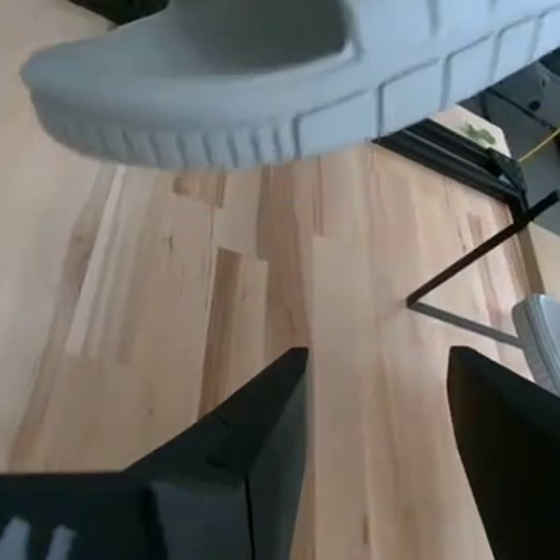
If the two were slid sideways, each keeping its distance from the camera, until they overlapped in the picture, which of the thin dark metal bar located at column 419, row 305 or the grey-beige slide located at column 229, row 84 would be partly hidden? The thin dark metal bar
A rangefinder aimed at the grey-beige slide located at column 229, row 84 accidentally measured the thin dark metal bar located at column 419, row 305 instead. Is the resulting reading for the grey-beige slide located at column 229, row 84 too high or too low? Too high
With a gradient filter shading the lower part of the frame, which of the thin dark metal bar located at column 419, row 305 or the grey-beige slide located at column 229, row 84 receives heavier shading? The thin dark metal bar
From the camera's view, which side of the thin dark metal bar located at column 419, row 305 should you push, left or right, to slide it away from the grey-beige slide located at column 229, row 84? Left
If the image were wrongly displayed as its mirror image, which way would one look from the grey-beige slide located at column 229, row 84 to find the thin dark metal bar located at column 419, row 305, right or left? Left
